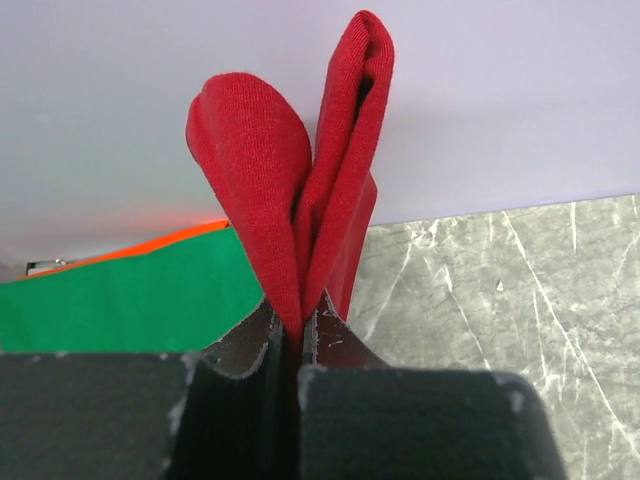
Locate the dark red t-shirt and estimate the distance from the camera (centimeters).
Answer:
(262, 190), 10.8 centimeters

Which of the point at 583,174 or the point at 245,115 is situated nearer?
the point at 245,115

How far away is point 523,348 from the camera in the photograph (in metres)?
0.423

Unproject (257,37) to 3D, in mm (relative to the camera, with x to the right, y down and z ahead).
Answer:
(-32, -108, 205)

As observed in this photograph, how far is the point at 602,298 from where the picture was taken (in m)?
0.445

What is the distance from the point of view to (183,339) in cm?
36.0

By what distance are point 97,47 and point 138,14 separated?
30 millimetres

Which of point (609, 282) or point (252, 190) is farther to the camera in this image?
point (609, 282)

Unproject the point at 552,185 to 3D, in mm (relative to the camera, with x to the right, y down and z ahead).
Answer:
(262, -64, 435)

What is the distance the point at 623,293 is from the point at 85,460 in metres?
0.561

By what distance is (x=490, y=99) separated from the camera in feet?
0.901

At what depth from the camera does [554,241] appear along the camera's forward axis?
0.467 m

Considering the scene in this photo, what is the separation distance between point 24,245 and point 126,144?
8.88 inches

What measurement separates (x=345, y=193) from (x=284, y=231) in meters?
0.022

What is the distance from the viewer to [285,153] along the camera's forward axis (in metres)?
0.115

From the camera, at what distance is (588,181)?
438mm

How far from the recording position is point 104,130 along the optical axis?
251 mm

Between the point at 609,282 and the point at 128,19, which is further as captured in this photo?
the point at 609,282
